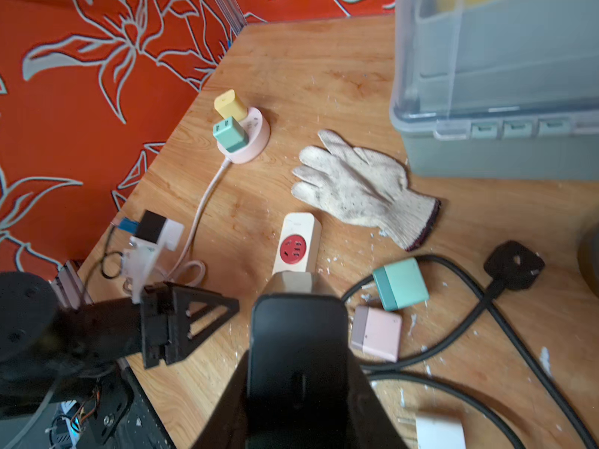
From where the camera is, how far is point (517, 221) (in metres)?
0.260

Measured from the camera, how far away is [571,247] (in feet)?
0.773

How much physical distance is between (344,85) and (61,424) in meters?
0.703

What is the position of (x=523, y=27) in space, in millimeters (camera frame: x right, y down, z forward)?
(137, -112, 153)

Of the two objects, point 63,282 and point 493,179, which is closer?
point 493,179

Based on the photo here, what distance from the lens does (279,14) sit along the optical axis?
607 millimetres

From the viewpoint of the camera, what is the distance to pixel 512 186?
273 millimetres

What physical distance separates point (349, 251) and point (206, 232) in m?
0.255

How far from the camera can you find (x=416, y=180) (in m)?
0.319

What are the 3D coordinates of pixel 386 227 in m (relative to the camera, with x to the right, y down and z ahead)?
(0.101, 0.003, 0.295)

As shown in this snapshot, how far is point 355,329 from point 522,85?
0.232 m

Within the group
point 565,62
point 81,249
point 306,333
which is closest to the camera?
point 306,333

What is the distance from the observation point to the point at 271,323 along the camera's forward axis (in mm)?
71

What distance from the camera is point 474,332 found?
242mm

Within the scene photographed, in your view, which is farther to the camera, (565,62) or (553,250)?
(553,250)

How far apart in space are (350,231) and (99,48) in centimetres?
62.5

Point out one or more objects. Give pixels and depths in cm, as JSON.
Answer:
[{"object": "black plug", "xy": [297, 349], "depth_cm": 7.1}]

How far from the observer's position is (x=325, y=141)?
1.243 ft
